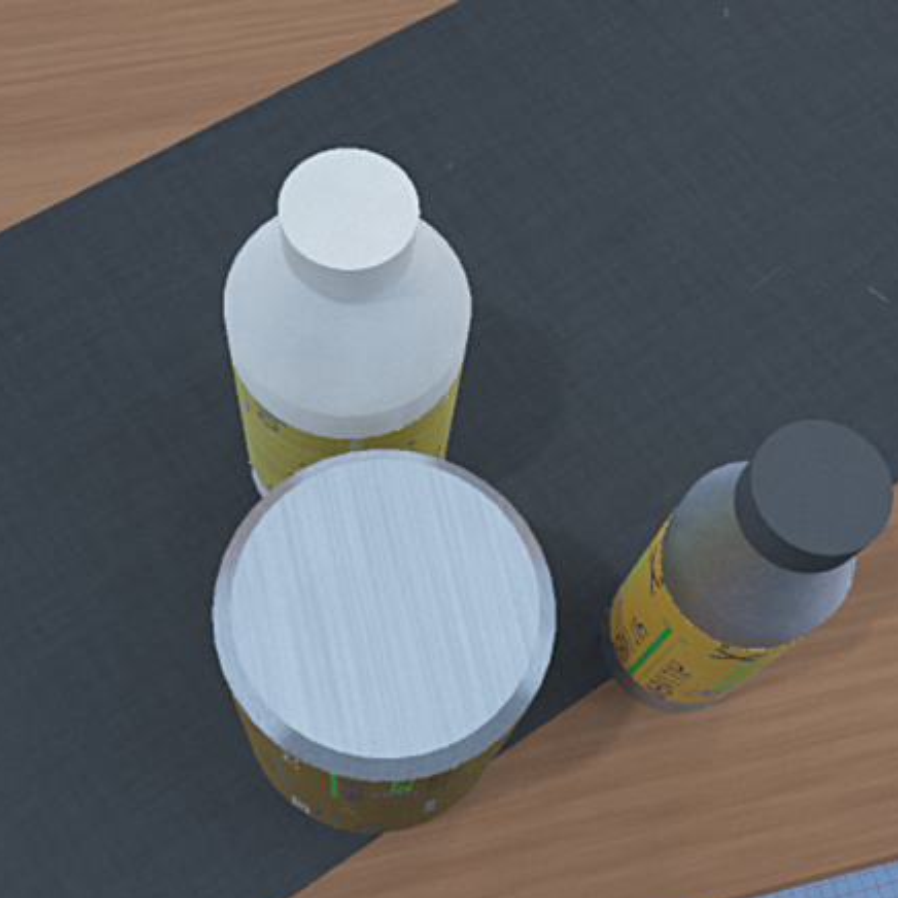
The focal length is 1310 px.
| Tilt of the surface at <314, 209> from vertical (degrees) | 90 |
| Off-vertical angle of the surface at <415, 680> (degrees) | 90 |
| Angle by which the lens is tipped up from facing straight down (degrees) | 23 |
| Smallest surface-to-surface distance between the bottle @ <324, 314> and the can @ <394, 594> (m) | 0.013 |
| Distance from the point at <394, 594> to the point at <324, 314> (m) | 0.065 |
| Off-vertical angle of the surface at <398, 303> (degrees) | 32 |
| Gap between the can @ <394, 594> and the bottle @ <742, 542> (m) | 0.033 |
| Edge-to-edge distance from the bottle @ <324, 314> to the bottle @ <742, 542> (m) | 0.063 |
